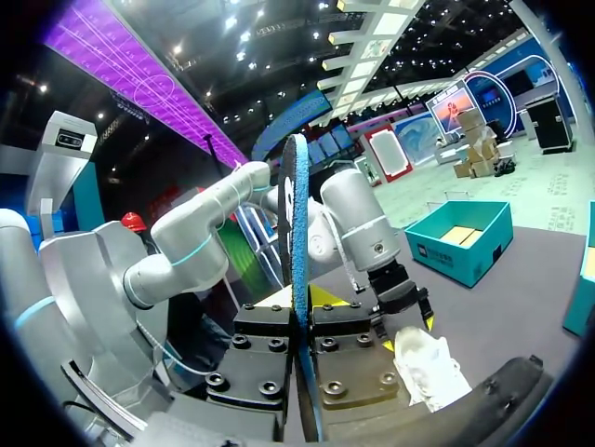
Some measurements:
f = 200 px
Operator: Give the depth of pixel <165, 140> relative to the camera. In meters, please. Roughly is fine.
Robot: Somewhere near 5.8m.
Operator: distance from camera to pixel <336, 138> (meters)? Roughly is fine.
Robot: About 7.7m from the camera.
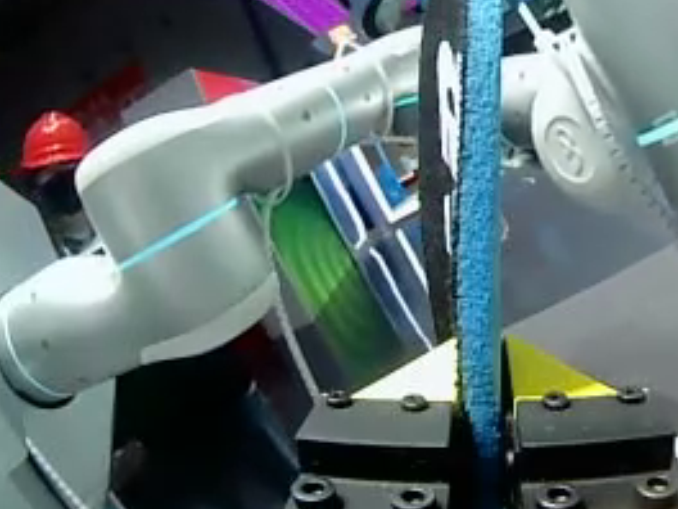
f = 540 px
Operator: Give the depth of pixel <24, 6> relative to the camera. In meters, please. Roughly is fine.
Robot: Somewhere near 6.4m.
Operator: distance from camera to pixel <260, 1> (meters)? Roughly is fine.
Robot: About 7.6m from the camera.
